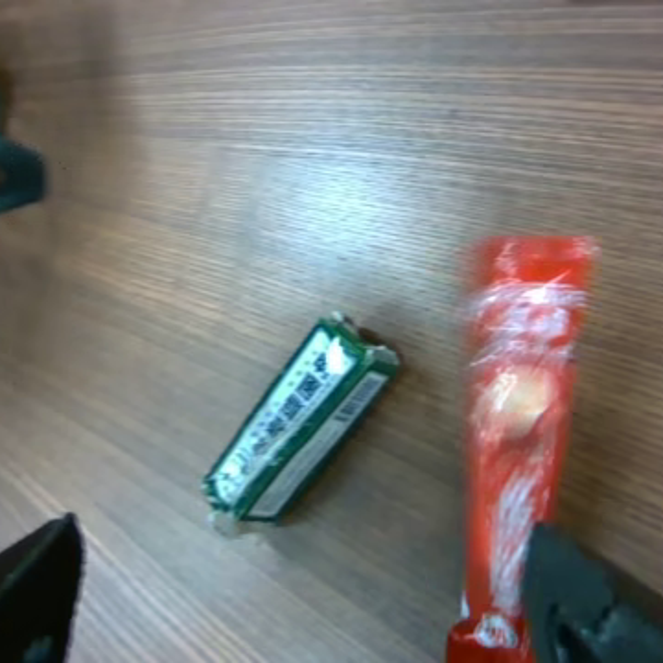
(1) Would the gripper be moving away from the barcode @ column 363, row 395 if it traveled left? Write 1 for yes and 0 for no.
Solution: 1
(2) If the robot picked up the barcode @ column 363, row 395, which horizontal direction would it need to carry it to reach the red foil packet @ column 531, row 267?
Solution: right
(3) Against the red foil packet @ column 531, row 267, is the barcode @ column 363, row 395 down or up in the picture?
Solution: down
